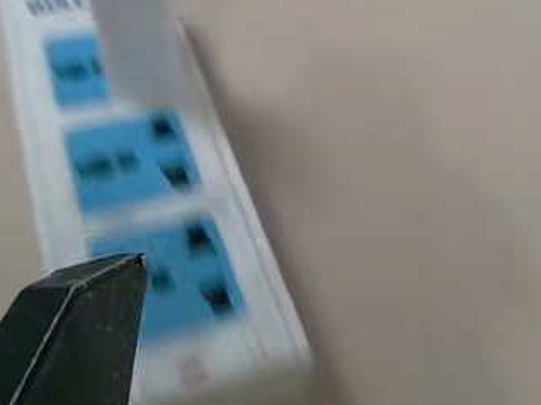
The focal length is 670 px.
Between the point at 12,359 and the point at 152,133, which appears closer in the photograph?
the point at 12,359

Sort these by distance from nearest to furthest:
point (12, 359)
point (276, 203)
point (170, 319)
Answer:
1. point (12, 359)
2. point (170, 319)
3. point (276, 203)

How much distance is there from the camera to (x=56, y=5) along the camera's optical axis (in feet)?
0.773

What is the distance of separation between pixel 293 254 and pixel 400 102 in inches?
3.48

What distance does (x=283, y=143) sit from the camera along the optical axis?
25.2 centimetres

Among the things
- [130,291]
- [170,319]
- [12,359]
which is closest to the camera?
[12,359]

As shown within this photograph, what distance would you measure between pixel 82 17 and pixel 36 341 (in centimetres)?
18.5

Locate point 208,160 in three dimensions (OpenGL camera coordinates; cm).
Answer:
(-1.8, 1.2, -20.3)

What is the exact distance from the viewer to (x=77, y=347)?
0.075 metres

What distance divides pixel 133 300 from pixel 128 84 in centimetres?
12.0

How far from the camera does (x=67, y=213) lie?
0.616 feet

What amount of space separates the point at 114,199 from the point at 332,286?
73mm

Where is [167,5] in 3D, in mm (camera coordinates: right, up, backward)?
(-29, 55, -191)

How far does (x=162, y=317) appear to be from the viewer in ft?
0.560

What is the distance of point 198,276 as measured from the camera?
0.586 feet

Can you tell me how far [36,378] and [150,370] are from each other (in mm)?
100

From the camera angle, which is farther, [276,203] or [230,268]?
[276,203]

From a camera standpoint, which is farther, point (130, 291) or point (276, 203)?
point (276, 203)

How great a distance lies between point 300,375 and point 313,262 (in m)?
0.052

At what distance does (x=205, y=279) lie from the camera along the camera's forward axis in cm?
17.8

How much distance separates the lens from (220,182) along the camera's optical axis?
0.198 metres

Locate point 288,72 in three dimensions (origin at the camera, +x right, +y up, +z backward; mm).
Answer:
(7, 53, -276)

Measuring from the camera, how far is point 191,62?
0.239 meters
